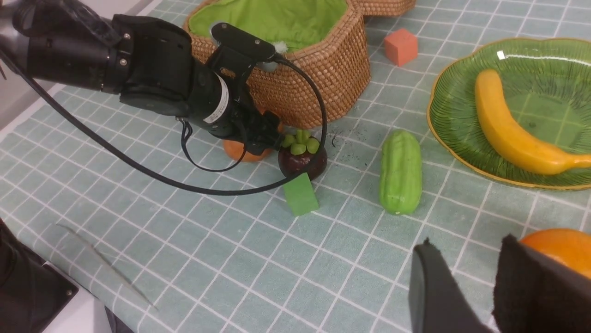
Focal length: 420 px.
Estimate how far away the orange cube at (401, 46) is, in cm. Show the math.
Actual size ~ 5.3 cm
Endpoints: (386, 55), (417, 38)
Size in the image = sqrt((417 - 386)**2 + (55 - 38)**2) = 35 px
Distance = focal length * actual size / size in the image = 420 * 5.3 / 35 = 63.6 cm
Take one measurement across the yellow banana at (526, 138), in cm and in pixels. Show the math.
Actual size ~ 14.3 cm
Endpoints: (475, 93), (564, 171)
Size in the image = sqrt((564 - 475)**2 + (171 - 93)**2) = 118 px
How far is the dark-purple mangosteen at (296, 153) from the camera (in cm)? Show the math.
Actual size ~ 6.3 cm
Endpoints: (278, 151), (327, 157)
Size in the image = sqrt((327 - 278)**2 + (157 - 151)**2) = 49 px
Distance = focal length * actual size / size in the image = 420 * 6.3 / 49 = 54.0 cm
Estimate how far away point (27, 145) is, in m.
0.780
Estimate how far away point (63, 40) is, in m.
0.311
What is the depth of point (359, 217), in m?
0.508
